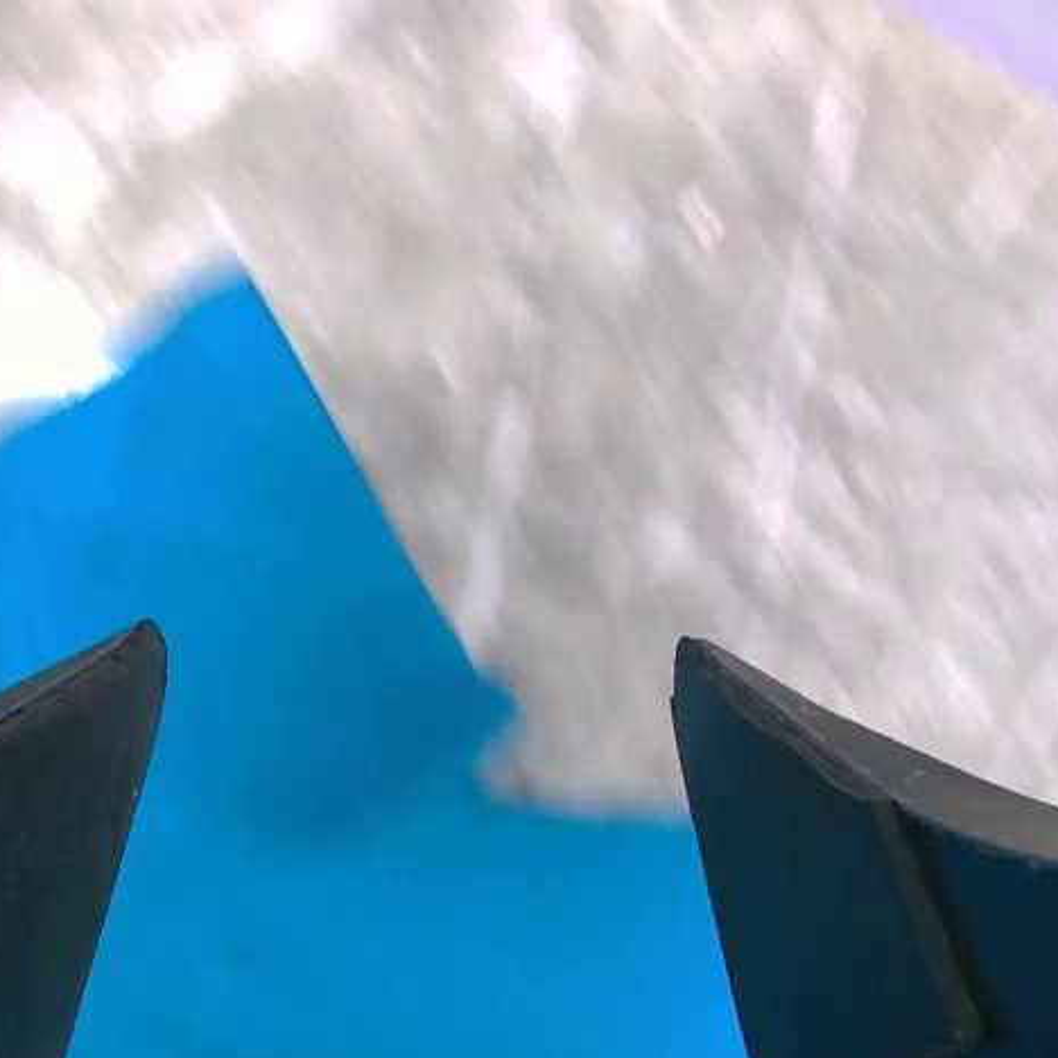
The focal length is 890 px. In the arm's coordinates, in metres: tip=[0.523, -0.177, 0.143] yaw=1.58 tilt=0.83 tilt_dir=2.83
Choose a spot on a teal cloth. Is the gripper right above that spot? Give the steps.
Teal cloth: at (335, 914)
Spot straight below the gripper: (301, 566)
Error right in the picture ≈ 0.009 m
Error up in the picture ≈ -0.114 m
Picture right, in the arm's axes = (cos(yaw), sin(yaw)) = (cos(1.58), sin(1.58)) = (-0.009, 1.000)
Picture up, in the arm's axes = (-sin(yaw), cos(yaw)) = (-1.000, -0.009)
Move = error right * picture right + error up * picture up = 0.009 * (-0.009, 1.000) + (-0.114) * (-1.000, -0.009) = (0.114, 0.010) m
New position = tip + move = (0.523, -0.177) + (0.114, 0.010) = (0.637, -0.167) m
Length of the move = sqrt(0.114^2 + 0.010^2) = 0.114 m
Lined up (within 0.02 m)? 0.114 >= 0.02, so no
